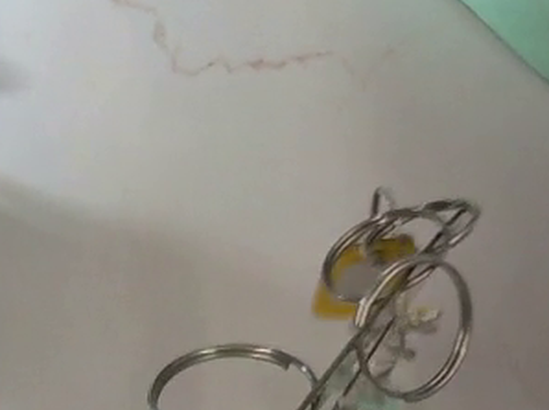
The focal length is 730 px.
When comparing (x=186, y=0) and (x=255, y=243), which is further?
(x=186, y=0)

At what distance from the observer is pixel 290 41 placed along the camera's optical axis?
0.401 meters

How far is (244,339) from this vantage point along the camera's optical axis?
1.038 ft

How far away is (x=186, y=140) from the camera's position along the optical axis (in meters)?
0.368

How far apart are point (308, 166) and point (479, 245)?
0.301 feet

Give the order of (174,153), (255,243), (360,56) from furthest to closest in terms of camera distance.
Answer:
(360,56), (174,153), (255,243)

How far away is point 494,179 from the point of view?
0.358 m

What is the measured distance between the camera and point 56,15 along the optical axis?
40.7 cm

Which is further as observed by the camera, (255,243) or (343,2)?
(343,2)

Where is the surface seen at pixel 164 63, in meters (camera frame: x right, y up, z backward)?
(-0.057, 0.074, -0.392)

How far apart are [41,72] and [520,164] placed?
0.251 m

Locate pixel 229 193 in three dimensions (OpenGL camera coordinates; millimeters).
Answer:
(-21, 5, -353)

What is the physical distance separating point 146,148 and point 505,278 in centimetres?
18.5

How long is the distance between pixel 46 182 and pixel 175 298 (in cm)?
8.8

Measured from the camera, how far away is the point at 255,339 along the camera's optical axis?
0.317 m

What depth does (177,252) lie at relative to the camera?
0.337 m

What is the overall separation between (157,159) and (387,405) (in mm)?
162

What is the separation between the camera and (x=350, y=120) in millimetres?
375

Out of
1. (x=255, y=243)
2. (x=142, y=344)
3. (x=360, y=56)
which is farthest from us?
(x=360, y=56)

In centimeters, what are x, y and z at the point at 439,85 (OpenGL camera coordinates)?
(8.8, 6.4, -38.7)

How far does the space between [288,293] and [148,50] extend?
15.8 centimetres

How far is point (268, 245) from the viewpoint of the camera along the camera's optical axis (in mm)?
339

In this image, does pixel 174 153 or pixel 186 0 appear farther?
pixel 186 0
